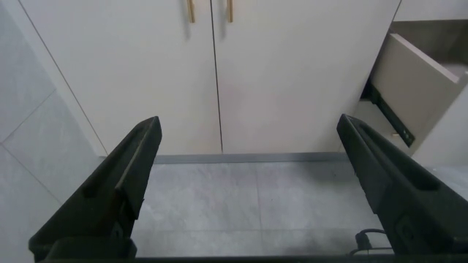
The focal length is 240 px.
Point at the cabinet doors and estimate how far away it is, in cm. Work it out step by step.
Position in the image: (219, 66)
Opposite edges: (217, 76), (367, 76)
Size in pixels = 367 - 217 = 150 px
Real size ≈ 41.2 cm
Depth = focal length × real size / size in pixels = 240 × 41.2 / 150 = 65.9 cm
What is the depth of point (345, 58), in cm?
60.7
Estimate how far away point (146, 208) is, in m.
0.836
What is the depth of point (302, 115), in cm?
74.3
